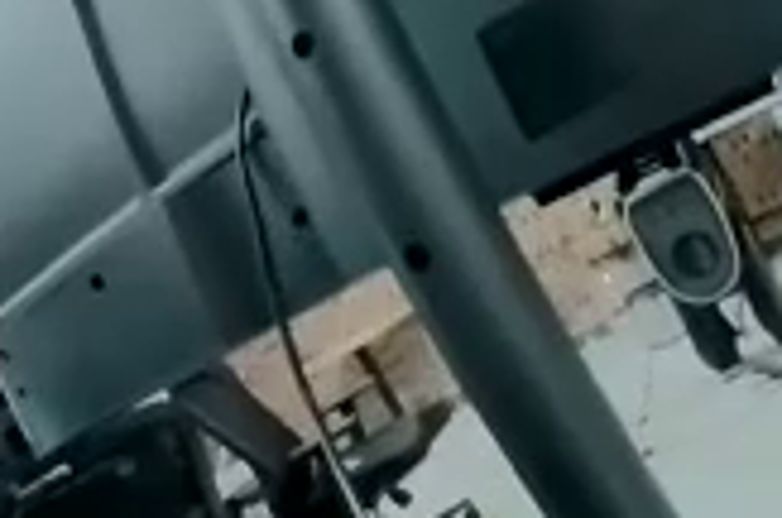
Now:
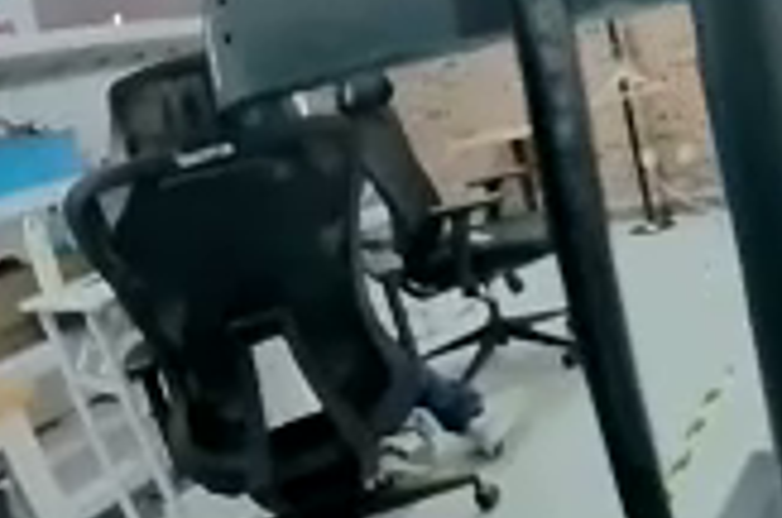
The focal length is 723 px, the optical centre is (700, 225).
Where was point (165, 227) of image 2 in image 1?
out of view
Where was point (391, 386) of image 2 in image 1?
out of view
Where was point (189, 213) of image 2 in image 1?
out of view
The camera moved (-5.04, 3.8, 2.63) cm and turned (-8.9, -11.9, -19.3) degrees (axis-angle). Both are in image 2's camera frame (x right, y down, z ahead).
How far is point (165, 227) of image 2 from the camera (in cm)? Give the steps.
Match in image 1: out of view, so can't triangulate
Depth by eye ≈ 109.7 cm
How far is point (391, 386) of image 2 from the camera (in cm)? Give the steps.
Match in image 1: out of view, so can't triangulate
Depth by eye ≈ 138.9 cm
